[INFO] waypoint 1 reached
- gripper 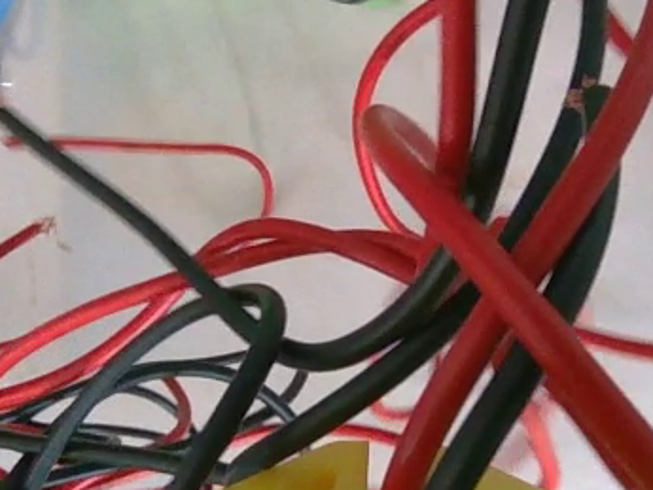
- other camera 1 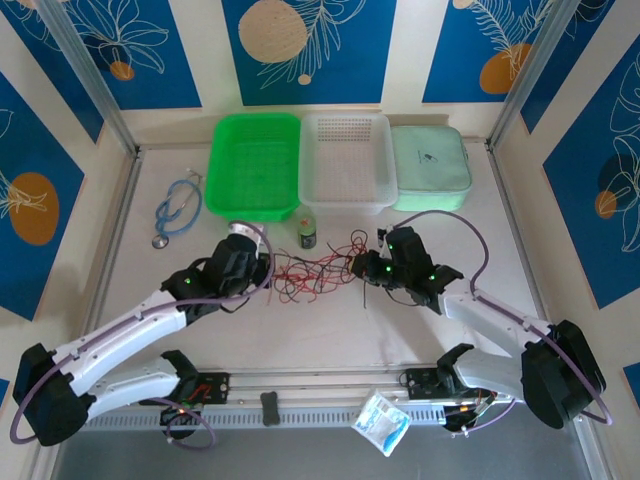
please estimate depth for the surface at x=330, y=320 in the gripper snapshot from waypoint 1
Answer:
about 27 cm
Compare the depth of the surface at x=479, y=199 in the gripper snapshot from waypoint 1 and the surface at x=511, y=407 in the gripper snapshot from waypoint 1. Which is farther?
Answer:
the surface at x=479, y=199 in the gripper snapshot from waypoint 1
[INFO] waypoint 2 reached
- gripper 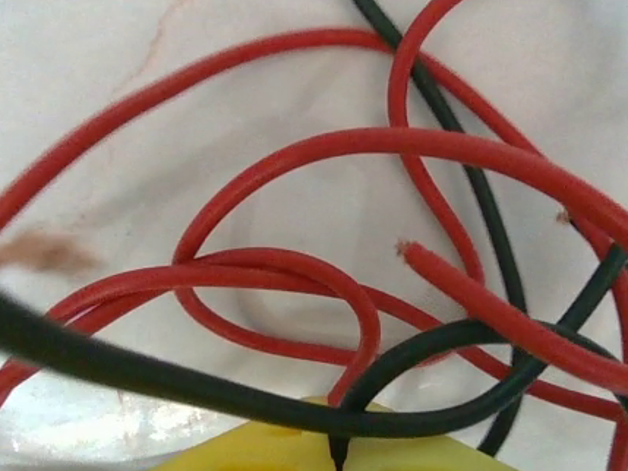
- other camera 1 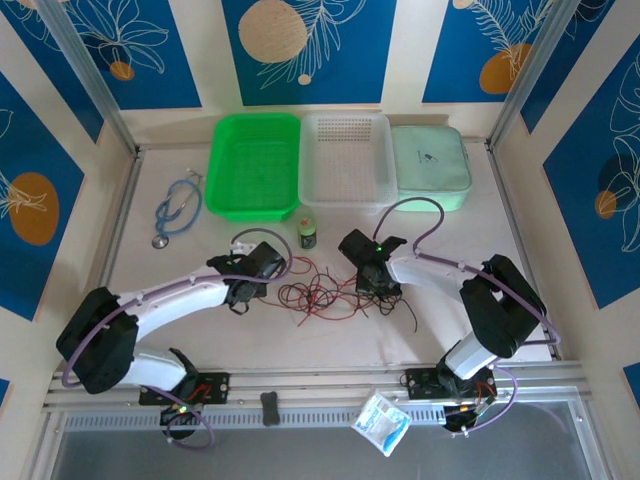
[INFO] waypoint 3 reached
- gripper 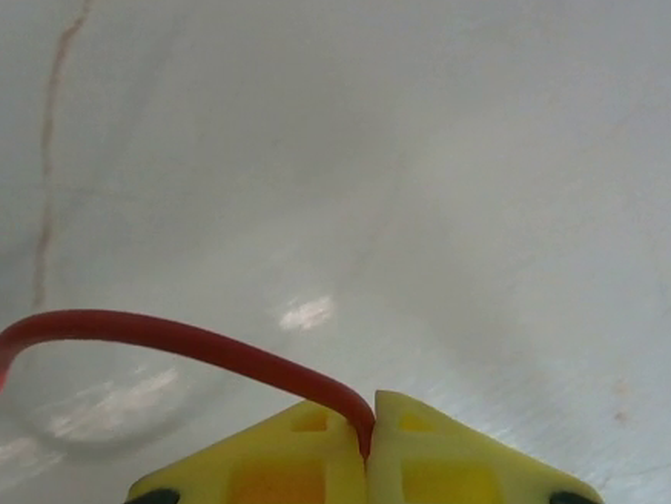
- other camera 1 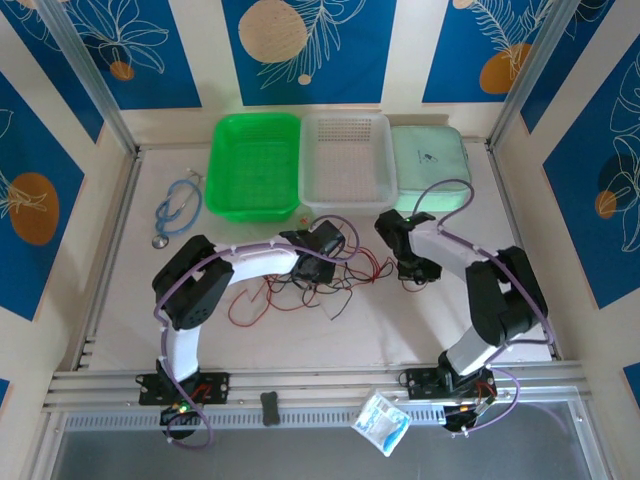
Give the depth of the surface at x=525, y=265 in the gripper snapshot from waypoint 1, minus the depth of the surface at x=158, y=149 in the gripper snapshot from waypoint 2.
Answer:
-4 cm
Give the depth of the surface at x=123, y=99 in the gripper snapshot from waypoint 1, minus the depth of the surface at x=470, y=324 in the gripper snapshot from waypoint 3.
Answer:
23 cm
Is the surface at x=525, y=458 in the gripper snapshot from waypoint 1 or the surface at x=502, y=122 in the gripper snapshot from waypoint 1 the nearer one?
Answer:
the surface at x=502, y=122 in the gripper snapshot from waypoint 1
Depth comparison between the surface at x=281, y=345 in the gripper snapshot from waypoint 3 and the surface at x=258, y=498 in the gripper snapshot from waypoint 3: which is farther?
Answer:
the surface at x=281, y=345 in the gripper snapshot from waypoint 3
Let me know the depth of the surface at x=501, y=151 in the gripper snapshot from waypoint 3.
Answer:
about 15 cm
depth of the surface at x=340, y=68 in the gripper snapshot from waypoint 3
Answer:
about 13 cm
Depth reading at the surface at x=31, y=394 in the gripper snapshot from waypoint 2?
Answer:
about 11 cm
